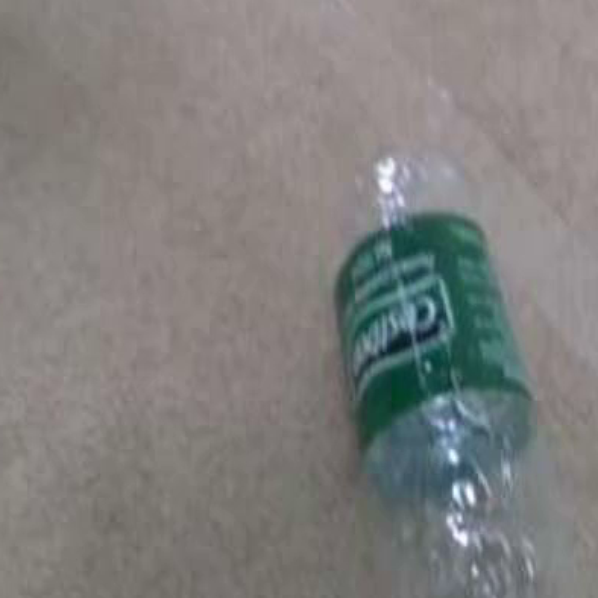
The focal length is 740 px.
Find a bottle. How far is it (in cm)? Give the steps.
Position in the image: (430, 351)
Endpoints: (361, 438), (533, 402)
Size in the image = √((533 − 361)² + (438 − 402)²) = 176 px
True size ≈ 5.5 cm
Distance from the camera = focal length × true size ÷ size in the image = 740 × 5.5 ÷ 176 = 23.1 cm
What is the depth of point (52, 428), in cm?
26.3
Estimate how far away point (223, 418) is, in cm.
27.7
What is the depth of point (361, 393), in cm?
24.5
